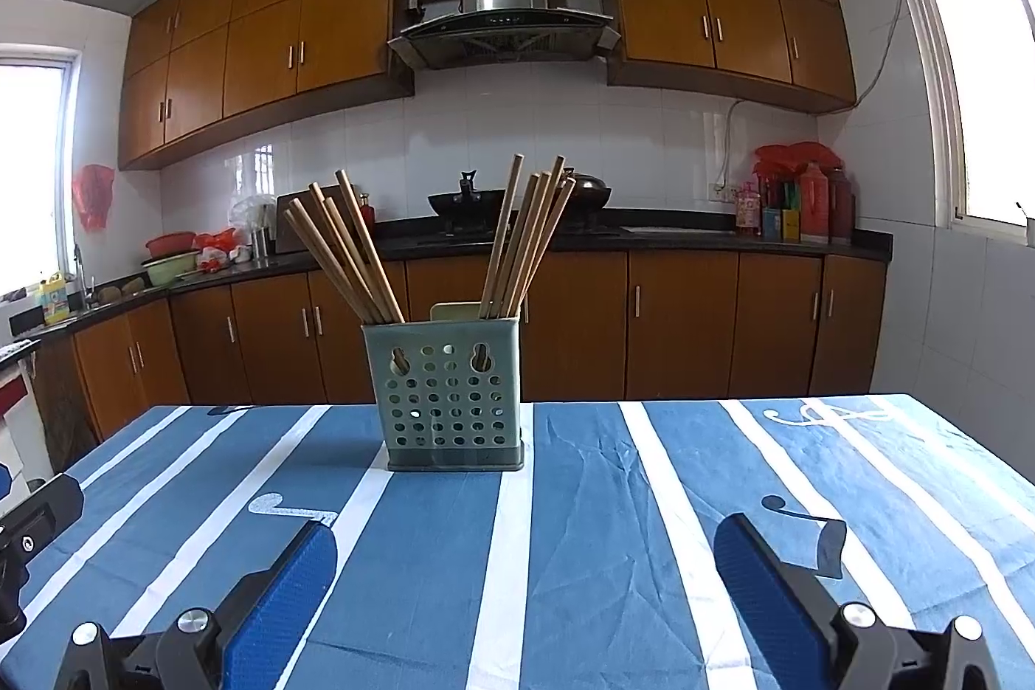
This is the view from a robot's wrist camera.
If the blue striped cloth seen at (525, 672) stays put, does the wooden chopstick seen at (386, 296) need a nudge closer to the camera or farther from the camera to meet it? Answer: closer
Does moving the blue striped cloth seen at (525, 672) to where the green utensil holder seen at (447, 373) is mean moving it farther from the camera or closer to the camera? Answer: farther
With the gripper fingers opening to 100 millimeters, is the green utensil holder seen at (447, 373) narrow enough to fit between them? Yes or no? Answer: No
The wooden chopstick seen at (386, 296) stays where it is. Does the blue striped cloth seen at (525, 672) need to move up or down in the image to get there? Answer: up
